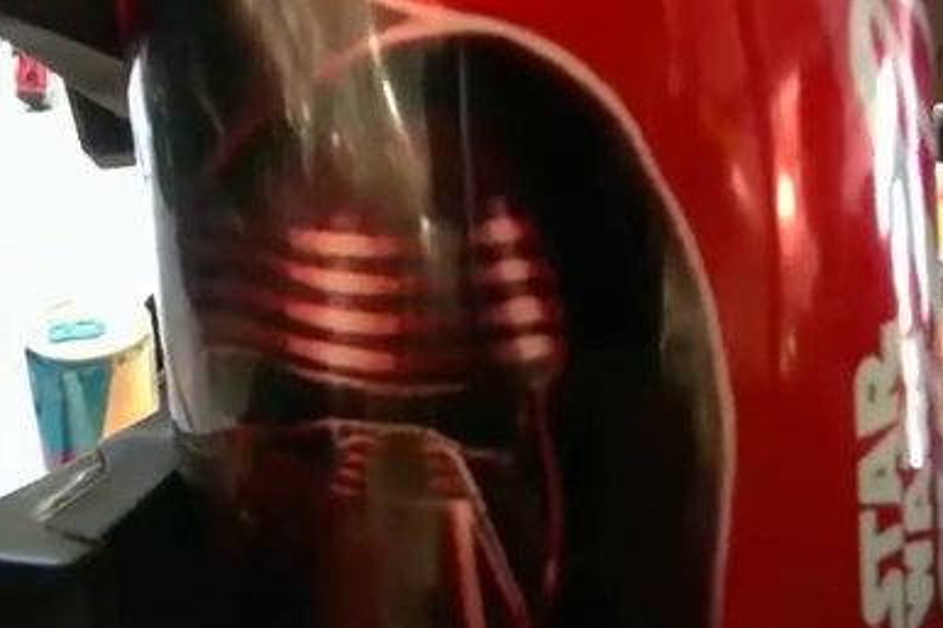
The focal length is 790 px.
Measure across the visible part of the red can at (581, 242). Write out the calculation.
Real span ≈ 6.5 cm
Opposite edges: (163, 244), (933, 241)
Span in pixels = sqrt((933 - 163)^2 + (244 - 241)^2) = 770 px
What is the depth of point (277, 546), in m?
0.067
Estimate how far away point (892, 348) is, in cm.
6.2
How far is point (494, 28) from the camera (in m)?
0.061
